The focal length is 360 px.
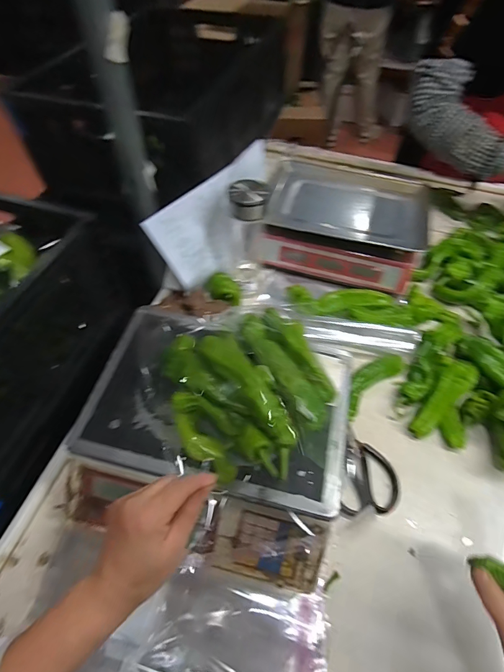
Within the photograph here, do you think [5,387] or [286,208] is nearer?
[5,387]

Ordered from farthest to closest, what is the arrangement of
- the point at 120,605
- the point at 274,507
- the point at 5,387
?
the point at 5,387 → the point at 274,507 → the point at 120,605

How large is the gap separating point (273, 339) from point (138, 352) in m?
0.196

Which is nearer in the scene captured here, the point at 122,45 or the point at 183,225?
the point at 122,45

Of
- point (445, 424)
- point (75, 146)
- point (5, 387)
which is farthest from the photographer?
point (75, 146)

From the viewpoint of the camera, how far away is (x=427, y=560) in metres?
0.482

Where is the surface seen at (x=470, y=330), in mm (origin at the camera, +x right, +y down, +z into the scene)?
(429, -12, 715)

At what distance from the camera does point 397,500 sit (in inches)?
20.54

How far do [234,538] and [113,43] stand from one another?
0.604m

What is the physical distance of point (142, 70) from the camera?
1104mm

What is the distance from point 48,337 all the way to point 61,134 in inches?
22.56

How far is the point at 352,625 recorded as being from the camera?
0.438 meters

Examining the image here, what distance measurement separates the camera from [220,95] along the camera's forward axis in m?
0.730

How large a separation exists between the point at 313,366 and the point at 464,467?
312 mm

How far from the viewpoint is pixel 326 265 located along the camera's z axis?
755 mm

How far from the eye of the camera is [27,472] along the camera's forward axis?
541 mm

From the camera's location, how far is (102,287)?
2.020ft

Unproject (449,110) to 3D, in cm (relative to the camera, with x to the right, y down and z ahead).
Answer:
(40.0, -45.5, 73.8)

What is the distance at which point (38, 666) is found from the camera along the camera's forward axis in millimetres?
267

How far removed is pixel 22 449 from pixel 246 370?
366 mm

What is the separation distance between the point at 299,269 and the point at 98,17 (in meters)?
0.499

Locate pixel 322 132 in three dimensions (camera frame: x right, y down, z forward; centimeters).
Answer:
(39.2, -113.1, 203.1)

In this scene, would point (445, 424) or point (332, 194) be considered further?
point (332, 194)
